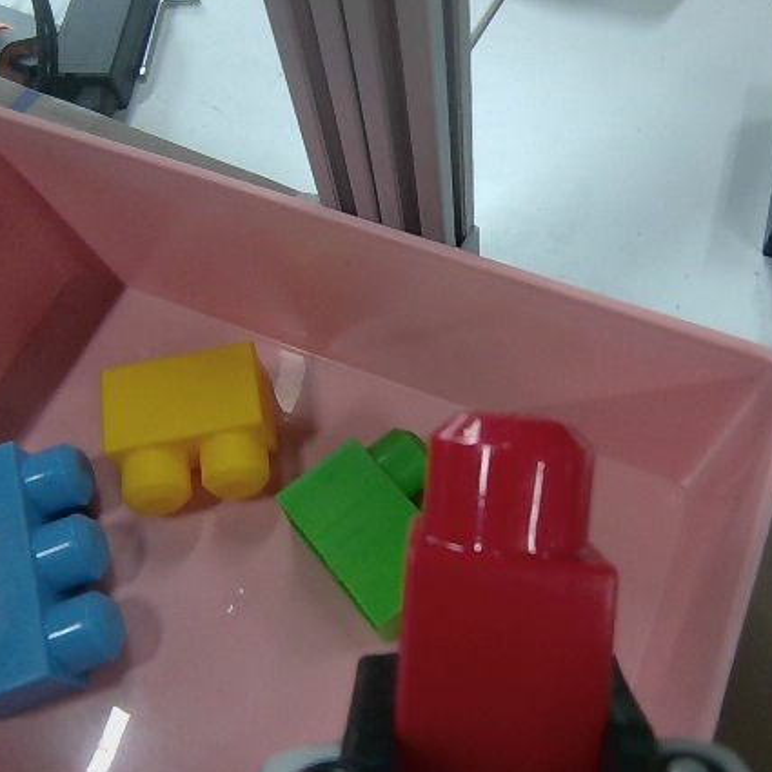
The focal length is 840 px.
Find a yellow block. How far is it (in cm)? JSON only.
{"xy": [195, 409], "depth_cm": 33.6}
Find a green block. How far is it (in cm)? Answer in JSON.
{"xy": [353, 509], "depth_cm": 31.5}
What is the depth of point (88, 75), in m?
0.530
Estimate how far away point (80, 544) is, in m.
0.319
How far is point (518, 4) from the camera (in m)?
0.578
